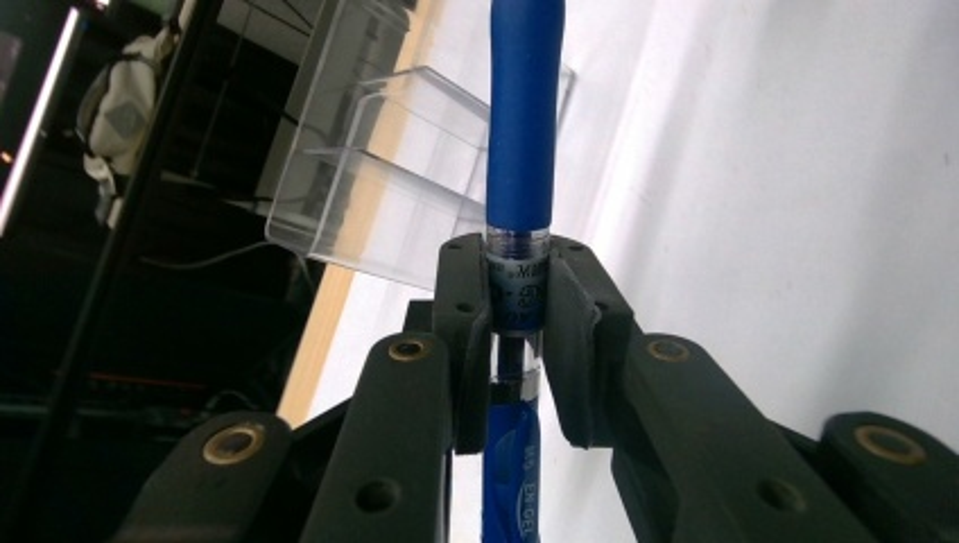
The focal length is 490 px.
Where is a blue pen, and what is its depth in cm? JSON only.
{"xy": [507, 207], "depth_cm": 9.3}
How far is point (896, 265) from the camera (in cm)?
13.5
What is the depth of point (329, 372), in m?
0.356
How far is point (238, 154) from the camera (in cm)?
153.6
